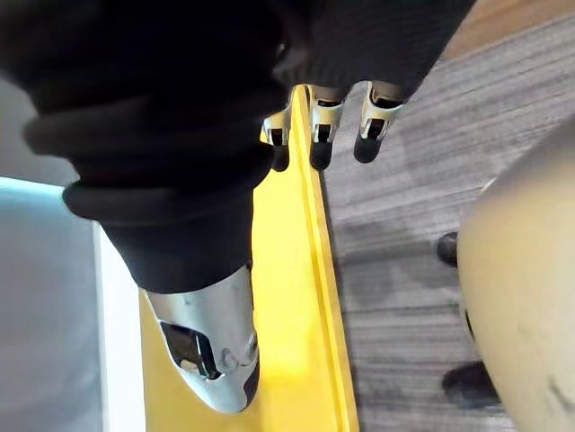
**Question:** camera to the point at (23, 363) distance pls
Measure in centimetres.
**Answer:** About 64 centimetres.

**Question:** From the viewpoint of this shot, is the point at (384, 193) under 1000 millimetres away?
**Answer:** yes

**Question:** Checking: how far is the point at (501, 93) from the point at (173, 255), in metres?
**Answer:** About 0.69 metres.

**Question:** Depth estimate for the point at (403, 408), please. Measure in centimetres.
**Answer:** I'd estimate 55 centimetres.

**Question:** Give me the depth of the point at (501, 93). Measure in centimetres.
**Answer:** Depth: 52 centimetres.

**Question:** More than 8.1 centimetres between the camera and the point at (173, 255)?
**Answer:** no

